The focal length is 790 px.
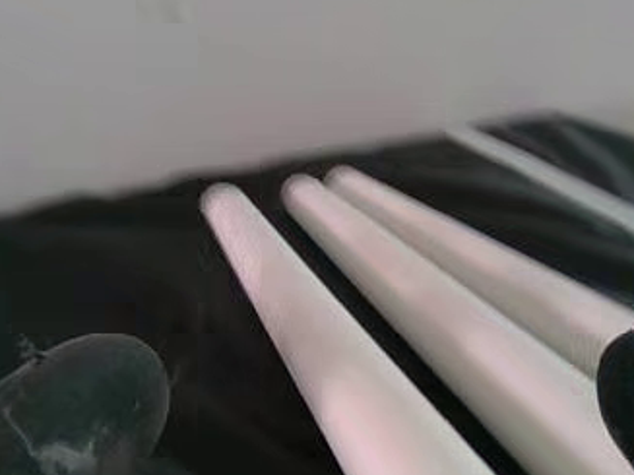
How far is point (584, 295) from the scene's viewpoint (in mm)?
245

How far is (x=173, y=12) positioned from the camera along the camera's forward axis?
1.635 feet

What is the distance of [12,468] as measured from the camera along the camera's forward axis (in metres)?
0.07

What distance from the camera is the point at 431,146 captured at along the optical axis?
51.7 centimetres

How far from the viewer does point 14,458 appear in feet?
0.22

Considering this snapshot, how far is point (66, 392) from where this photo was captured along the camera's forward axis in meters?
0.08

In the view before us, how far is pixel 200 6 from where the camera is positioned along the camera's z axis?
0.50m

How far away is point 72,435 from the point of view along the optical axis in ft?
0.24

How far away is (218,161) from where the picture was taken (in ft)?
1.74
